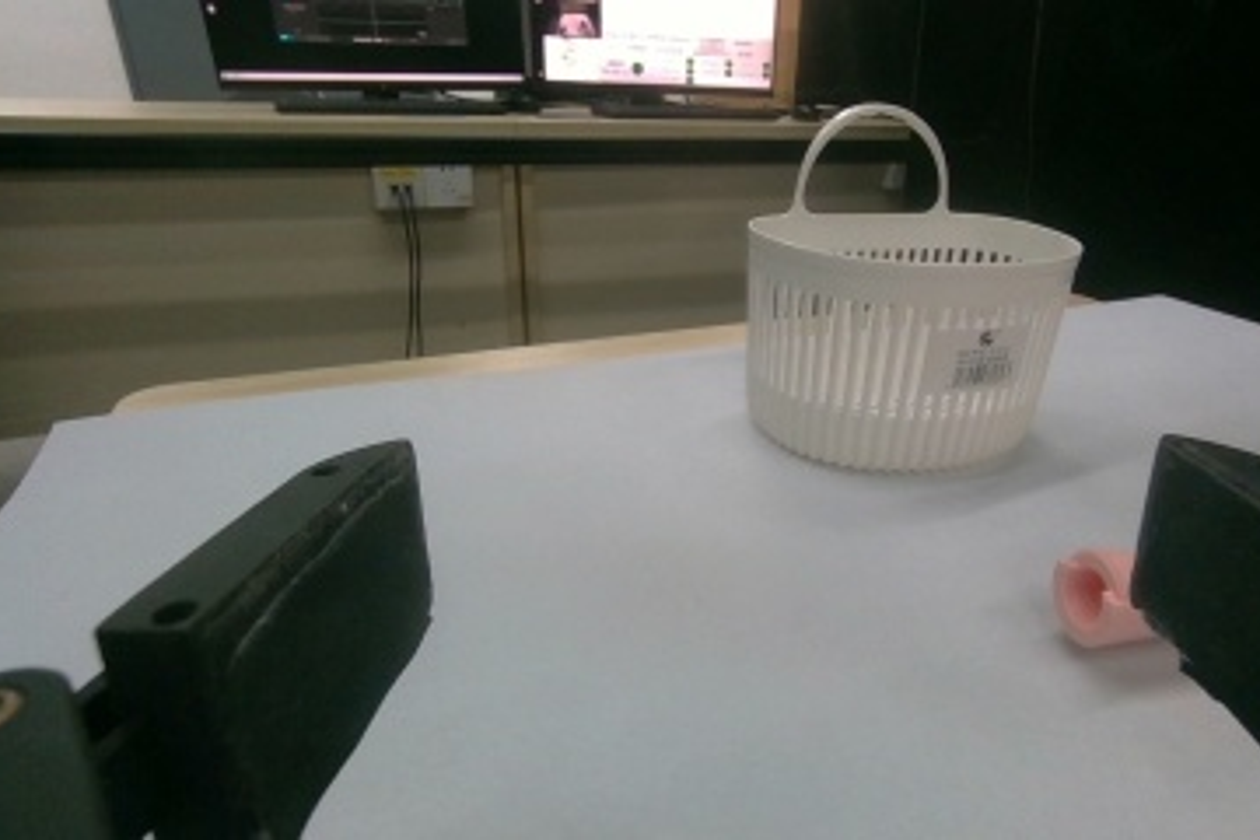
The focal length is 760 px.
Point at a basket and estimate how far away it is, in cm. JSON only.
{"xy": [908, 302], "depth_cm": 31.0}
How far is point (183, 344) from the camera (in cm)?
131.6
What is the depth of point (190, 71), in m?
3.48
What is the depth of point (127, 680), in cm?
5.5
